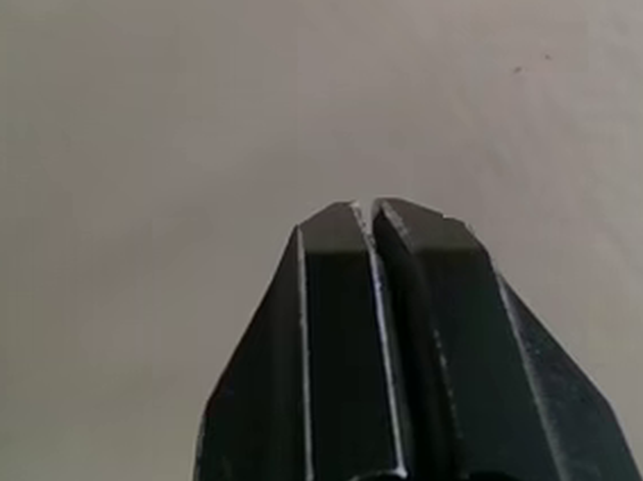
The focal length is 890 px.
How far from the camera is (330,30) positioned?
0.190 metres

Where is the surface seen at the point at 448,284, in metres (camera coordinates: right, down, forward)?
(0.010, 0.004, 0.075)

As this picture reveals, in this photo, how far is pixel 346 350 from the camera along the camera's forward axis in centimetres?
6.9

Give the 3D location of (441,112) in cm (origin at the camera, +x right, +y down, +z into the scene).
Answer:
(2.4, -2.6, 18.0)

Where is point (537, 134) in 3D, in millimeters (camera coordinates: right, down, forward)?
(42, -21, 177)

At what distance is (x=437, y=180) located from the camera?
17.3 centimetres

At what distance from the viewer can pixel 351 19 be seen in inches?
7.56

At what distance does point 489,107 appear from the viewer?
18.0cm

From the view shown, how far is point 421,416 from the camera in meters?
0.066

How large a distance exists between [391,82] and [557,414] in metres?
0.126

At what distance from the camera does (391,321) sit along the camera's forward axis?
73 millimetres

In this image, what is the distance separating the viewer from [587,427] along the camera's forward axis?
0.218 feet

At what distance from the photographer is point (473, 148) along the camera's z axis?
0.176m
